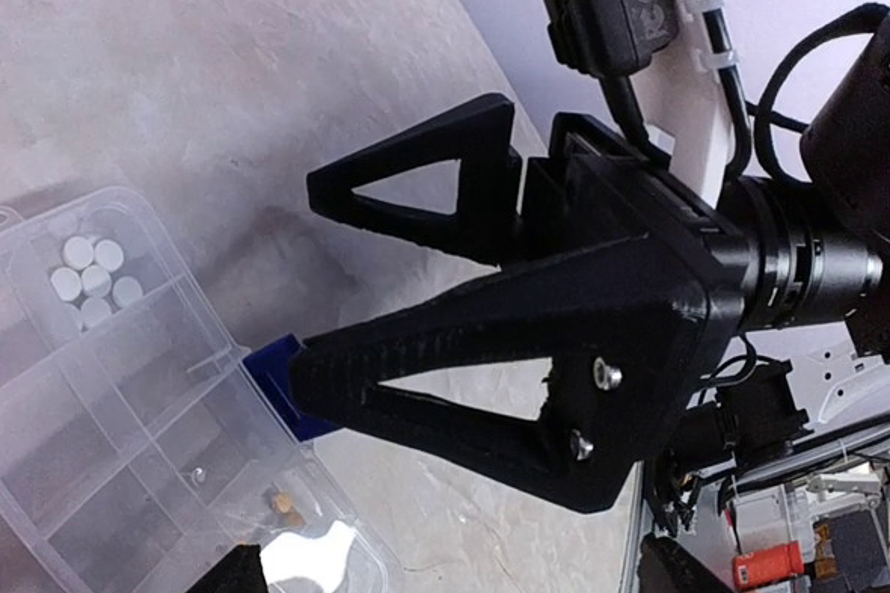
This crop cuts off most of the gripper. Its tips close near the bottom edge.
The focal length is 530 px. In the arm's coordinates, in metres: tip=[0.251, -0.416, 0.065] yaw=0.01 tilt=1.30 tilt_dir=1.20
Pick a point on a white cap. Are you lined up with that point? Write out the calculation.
White cap: pixel (64, 278)
Where the gripper would land if lowered straight down: (274, 587)
Error right in the picture ≈ -0.077 m
Error up in the picture ≈ 0.055 m
Picture right, in the arm's axes = (cos(yaw), sin(yaw)) = (cos(0.01), sin(0.01)) = (1.000, 0.010)
Picture up, in the arm's axes = (-sin(yaw), cos(yaw)) = (-0.010, 1.000)
Move = error right * picture right + error up * picture up = -0.077 * (1.000, 0.010) + 0.055 * (-0.010, 1.000) = (-0.078, 0.054) m
Goal = tip + move = (0.251, -0.416) + (-0.078, 0.054) = (0.173, -0.362) m
Length of the move = sqrt((-0.078)^2 + 0.054^2) = 0.095 m
Lined up (within 0.02 m)? 0.095 >= 0.02, so no
